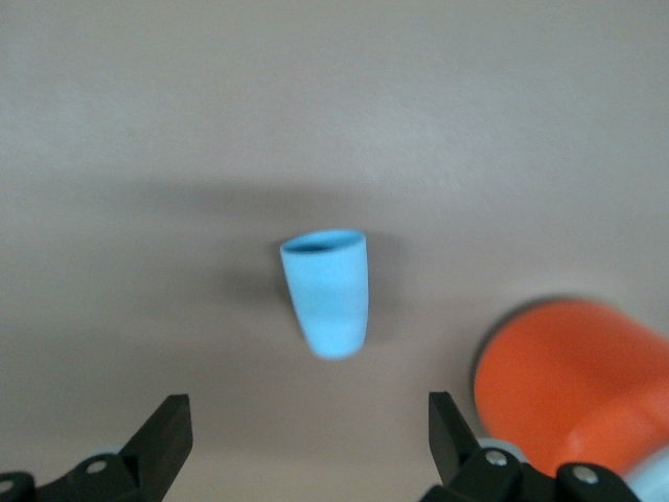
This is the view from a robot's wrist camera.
0.8 m: is the cup @ (326, 293) farther than that from the camera? If something is missing from the image, reply 'absent'. Answer: no
Estimate how far from the lens the spot at pixel (638, 465) is. (Unit: meters) Just the number. Answer: 0.23
Say the depth of the spot at pixel (105, 471). (Unit: meters) Just the number. Answer: 0.10
